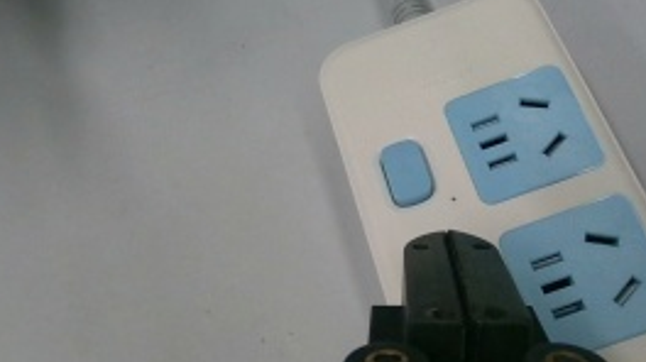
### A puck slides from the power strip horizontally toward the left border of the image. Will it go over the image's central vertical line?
Yes

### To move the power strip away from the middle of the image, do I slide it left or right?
Right

